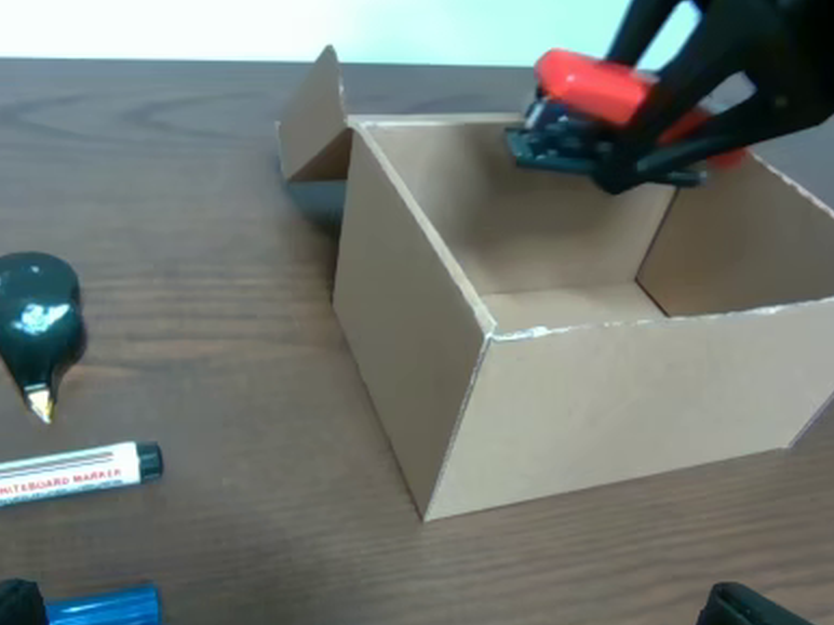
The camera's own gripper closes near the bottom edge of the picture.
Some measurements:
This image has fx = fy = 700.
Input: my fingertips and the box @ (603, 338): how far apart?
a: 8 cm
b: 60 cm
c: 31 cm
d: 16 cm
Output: d
